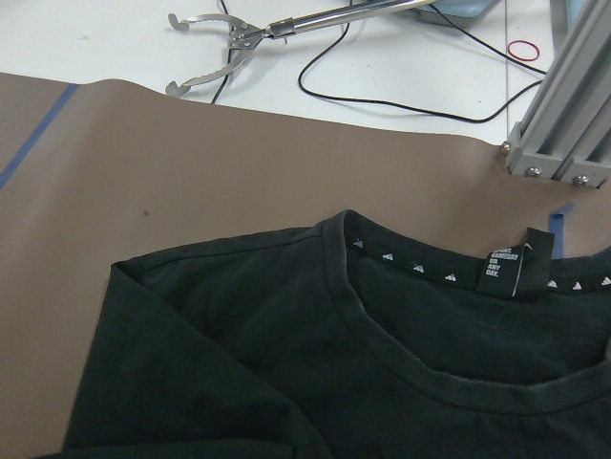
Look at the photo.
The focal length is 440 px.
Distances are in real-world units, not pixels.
Point (172, 439) lies at a distance from point (577, 274) of about 10.1 inches.
Point (138, 331) lies at a distance from point (519, 359) of about 8.6 inches.
Point (518, 377) lies at a distance from point (121, 371) of about 8.7 inches.
